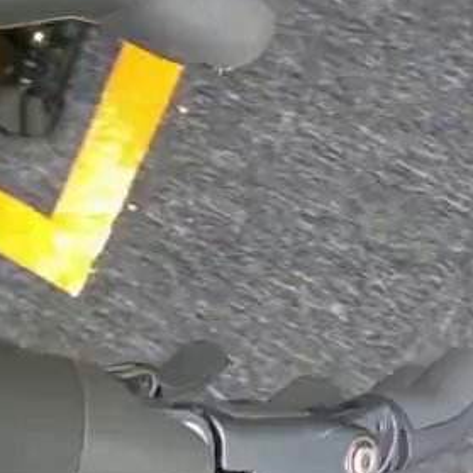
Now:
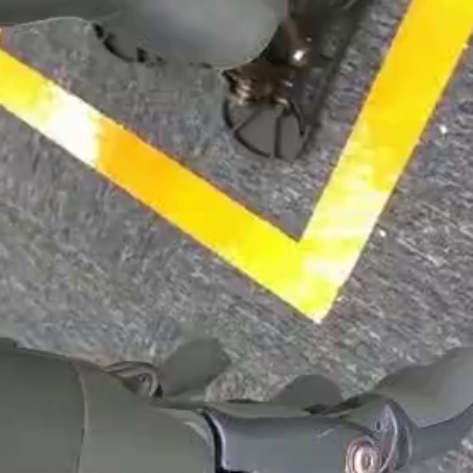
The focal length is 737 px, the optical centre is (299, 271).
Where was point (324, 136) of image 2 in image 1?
[70, 115]
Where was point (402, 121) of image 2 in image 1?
[145, 101]
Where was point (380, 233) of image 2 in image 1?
[130, 207]
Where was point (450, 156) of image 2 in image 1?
[190, 135]
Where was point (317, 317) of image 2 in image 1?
[74, 290]
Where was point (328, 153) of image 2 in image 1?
[74, 132]
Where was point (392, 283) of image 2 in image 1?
[143, 254]
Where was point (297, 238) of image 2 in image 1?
[48, 214]
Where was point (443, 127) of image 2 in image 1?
[182, 108]
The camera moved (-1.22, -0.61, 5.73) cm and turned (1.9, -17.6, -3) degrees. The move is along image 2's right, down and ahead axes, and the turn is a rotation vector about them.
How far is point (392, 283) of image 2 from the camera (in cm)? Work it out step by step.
Same point in image 1: (143, 254)
Lens distortion: small
With the camera's turn undone = (143, 254) rotated by (-1.9, 17.6, 3) degrees = (372, 277)
Parallax in x = 372 - 392 = -20 px
Pixels from centre = 372 - 299 = 73 px
Depth = (focal length * move right - pixels from centre * move ahead) / parallax = (737 * (-1.22) - 73 * 5.73) / (-20) = (-899.14 - 418.29) / (-20) = -1317.43 / (-20) = 65.9 cm
